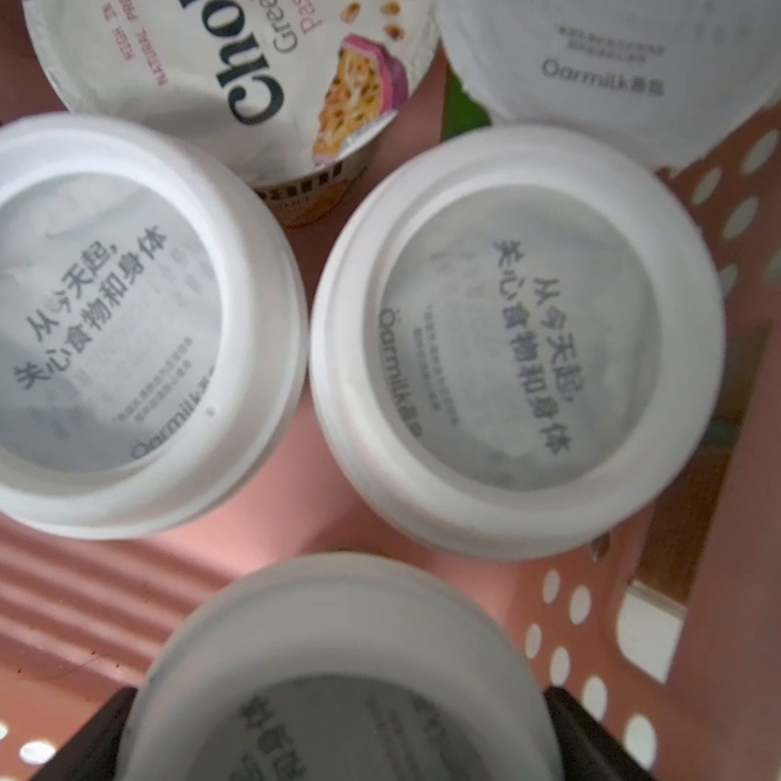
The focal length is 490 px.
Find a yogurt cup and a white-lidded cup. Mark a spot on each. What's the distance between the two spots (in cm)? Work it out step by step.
Yogurt cup: pixel (95, 316), depth ≈ 8.4 cm
White-lidded cup: pixel (517, 322), depth ≈ 8.2 cm
Offset across the image ≈ 7.2 cm
Depth offset = 8.4 - 8.2 = 0.2 cm
Distance = √(offset across the image² + depth offset²) = √(7.2² + 0.2²) = 7.2 cm
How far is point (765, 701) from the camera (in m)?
0.074
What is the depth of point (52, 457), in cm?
8.2
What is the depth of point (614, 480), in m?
0.077
